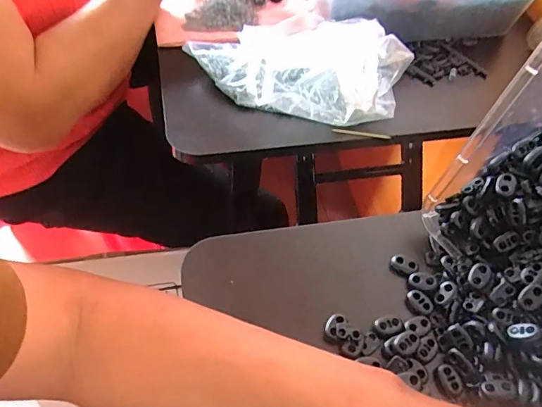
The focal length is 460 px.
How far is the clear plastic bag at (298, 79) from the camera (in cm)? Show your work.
Opposite edges: (206, 73), (414, 56)
Real size ≈ 21.6 cm
Apparent size = √((414 - 206)² + (73 - 56)²) = 209 px
Distance from the camera = focal length × real size / apparent size = 460 × 21.6 / 209 = 47.5 cm
